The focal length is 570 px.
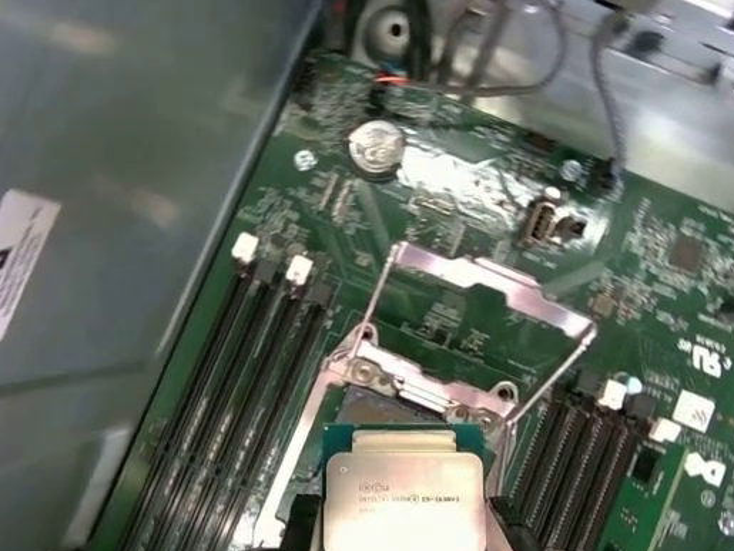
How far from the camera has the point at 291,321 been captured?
0.206 m

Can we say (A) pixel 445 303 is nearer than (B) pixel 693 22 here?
No

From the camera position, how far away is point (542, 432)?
0.202 m

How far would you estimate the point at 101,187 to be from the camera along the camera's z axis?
0.123 meters

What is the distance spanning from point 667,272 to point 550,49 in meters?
0.102

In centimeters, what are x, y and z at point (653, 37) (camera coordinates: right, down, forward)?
(11.6, -9.7, 22.9)

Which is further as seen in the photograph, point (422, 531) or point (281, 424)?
point (281, 424)

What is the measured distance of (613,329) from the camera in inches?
8.22

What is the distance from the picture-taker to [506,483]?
0.661ft

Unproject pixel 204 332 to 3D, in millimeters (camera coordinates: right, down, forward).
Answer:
(-60, 21, 209)

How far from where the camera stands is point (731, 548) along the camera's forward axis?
0.201m

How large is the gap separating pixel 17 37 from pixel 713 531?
0.249 metres

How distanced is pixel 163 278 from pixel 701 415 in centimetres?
19.6

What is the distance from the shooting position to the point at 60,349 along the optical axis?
0.134 metres

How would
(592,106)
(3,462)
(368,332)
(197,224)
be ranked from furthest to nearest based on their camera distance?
(592,106) > (368,332) > (197,224) > (3,462)

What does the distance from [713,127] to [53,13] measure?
9.35 inches

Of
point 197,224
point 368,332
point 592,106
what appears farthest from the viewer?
point 592,106

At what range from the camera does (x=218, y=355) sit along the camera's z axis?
205mm

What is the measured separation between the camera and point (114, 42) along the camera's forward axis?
0.107 meters

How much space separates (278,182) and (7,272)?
0.395 ft

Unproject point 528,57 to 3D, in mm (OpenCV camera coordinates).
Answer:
(67, -90, 234)

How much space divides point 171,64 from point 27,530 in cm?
14.0

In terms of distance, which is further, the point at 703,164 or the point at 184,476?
the point at 703,164
